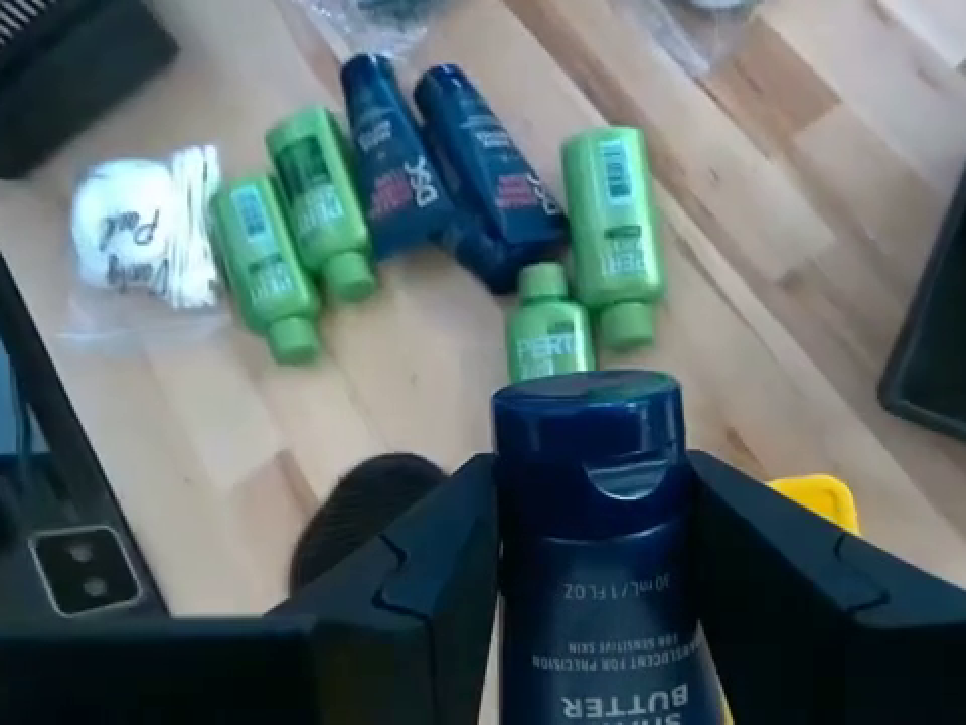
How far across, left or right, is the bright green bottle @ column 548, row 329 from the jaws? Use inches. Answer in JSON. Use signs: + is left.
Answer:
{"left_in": 0.2}
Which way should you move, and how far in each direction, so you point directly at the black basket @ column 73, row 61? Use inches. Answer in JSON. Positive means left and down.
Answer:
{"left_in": 10.0, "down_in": -3.3}
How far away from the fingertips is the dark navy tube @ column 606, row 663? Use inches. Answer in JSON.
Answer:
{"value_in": 1.3}
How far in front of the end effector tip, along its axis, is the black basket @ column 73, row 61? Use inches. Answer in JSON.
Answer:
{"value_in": 10.9}
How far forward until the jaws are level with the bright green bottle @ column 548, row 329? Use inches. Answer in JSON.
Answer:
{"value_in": 6.7}
